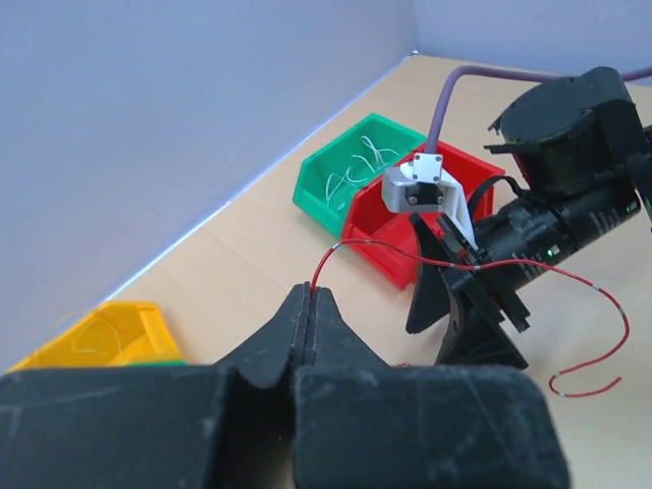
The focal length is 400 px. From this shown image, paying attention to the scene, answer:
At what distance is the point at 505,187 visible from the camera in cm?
55.0

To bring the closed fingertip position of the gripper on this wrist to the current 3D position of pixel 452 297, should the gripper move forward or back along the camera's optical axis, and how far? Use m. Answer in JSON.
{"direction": "forward", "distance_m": 0.123}

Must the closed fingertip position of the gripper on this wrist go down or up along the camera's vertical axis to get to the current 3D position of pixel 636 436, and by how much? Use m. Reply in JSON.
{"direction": "down", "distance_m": 0.141}

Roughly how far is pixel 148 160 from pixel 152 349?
0.274m

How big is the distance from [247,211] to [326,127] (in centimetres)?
24.2

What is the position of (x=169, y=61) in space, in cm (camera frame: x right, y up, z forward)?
(-22.2, 26.3, 55.1)

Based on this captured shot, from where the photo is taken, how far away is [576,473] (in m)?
0.328

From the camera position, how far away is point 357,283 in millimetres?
514

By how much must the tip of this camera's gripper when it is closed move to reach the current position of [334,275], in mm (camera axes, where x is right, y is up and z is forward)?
(13, -18, 384)

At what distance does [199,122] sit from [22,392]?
25.42 inches

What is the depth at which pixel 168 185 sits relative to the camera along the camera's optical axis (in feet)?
2.053

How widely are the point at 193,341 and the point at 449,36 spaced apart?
30.09 inches

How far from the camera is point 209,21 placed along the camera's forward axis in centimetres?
56.5

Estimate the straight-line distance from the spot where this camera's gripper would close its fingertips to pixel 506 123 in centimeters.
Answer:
19.2

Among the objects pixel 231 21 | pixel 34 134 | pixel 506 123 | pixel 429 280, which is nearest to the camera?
pixel 506 123

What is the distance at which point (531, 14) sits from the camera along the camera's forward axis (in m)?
0.679

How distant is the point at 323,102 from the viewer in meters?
0.767

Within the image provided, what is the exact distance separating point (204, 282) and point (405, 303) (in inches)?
11.84

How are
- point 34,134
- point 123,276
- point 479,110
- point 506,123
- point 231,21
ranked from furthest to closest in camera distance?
point 479,110 → point 123,276 → point 231,21 → point 34,134 → point 506,123

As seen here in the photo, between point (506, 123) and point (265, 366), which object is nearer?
point (265, 366)

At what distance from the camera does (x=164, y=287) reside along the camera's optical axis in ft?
1.999

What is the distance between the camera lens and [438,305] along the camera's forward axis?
0.382 m

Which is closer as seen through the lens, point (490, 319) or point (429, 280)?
point (490, 319)

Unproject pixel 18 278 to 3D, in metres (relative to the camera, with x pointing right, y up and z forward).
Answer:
(-0.421, -0.039, 0.535)

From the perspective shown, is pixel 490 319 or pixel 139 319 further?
pixel 139 319

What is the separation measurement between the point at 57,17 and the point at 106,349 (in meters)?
0.406

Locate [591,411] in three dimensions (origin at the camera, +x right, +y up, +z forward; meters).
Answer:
(0.235, -0.144, 0.353)
